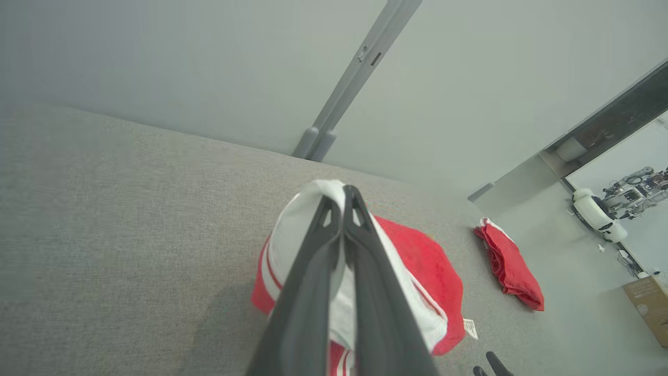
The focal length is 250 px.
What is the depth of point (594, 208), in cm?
250.4
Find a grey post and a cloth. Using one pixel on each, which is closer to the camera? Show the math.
Grey post: pixel (344, 83), depth ~ 65.5 cm
Cloth: pixel (511, 266), depth ~ 48.3 cm
Compare the depths: 48.3 < 65.5
Closer: cloth
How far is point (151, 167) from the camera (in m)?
0.292
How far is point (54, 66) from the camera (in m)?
0.470
